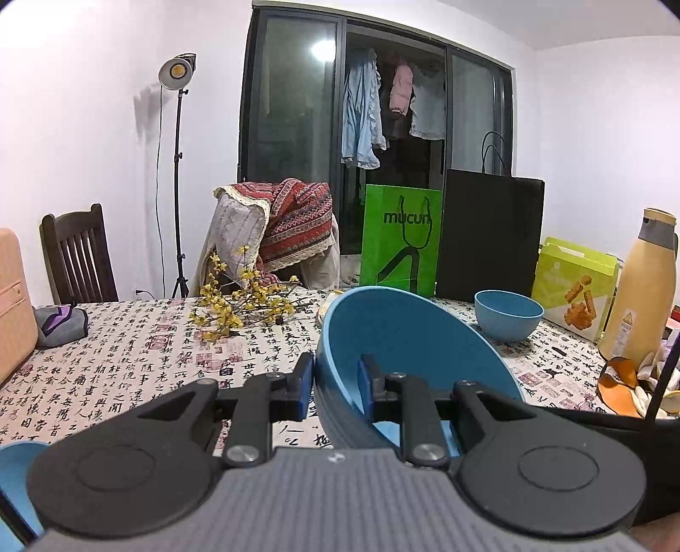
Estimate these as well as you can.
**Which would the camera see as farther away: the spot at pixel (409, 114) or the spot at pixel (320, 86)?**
The spot at pixel (409, 114)

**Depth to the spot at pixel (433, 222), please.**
73.1cm

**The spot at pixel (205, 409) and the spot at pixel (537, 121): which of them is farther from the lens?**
The spot at pixel (537, 121)

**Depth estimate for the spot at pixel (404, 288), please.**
76.4cm

